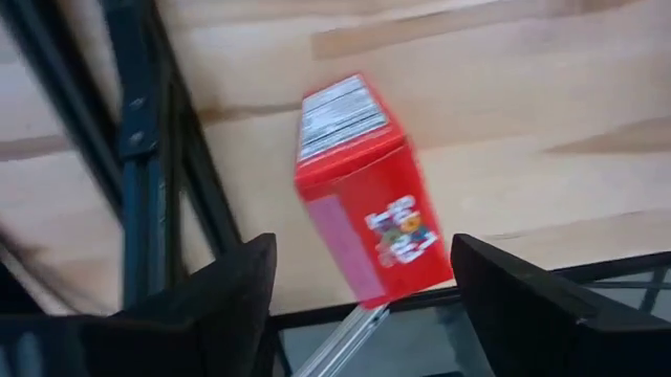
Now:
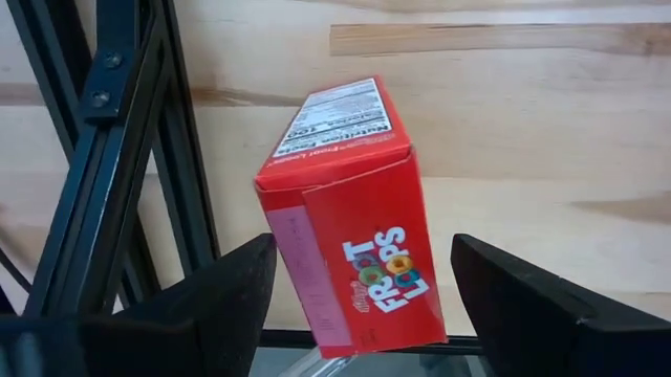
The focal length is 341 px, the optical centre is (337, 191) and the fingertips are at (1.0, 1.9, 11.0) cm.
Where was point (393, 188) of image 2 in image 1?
[397, 169]
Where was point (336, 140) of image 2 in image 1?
[347, 138]
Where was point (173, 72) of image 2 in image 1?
[182, 101]
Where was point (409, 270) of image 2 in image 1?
[419, 227]
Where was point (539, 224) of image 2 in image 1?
[522, 173]
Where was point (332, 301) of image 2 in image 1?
[366, 261]
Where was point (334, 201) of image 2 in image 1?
[356, 186]
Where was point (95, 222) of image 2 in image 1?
[158, 240]
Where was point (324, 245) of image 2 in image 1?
[353, 220]
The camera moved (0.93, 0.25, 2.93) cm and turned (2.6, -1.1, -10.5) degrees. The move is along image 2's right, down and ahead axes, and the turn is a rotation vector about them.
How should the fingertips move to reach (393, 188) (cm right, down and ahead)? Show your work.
Match in image 1: (397, 169)
Lens distortion: small, but the point shifts too little to triangulate reliably
Depth ≈ 8.8 cm
Right of the camera = (x - centre x) * depth / focal length = (393 - 337) * 8.8 / 341 = 1.4 cm
Down from the camera = (y - centre y) * depth / focal length = (188 - 191) * 8.8 / 341 = -0.1 cm
From the fingertips = (right, down, depth) - fingertips = (1.4, -0.1, 8.8) - (1.0, 1.9, 11.0) = (0.4, -2.0, -2.2) cm
Between the fingers? no
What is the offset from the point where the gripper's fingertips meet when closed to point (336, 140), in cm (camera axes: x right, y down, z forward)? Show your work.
Match in image 1: (347, 138)
Lens distortion: small
Without the rotation = (347, 138) rotated by (-2.6, 1.1, 10.5) degrees = (361, 157)
Shift in x = 361 - 336 = 25 px
Pixels from centre = 361 - 337 = 24 px
Depth = (focal length * move right - pixels from centre * move ahead) / shift = (341 * 0.93 - 24 * 2.93) / 25 = (317.13 - 70.32) / 25 = 246.81 / 25 = 9.9 cm
Right of the camera = (x - centre x) * depth / focal length = (336 - 337) * 9.9 / 341 = 0.0 cm
Down from the camera = (y - centre y) * depth / focal length = (140 - 191) * 9.9 / 341 = -1.5 cm
From the fingertips = (right, down, depth) - fingertips = (0.0, -1.5, 9.9) - (1.0, 1.9, 11.0) = (-1.0, -3.4, -1.1) cm
Between the fingers? no
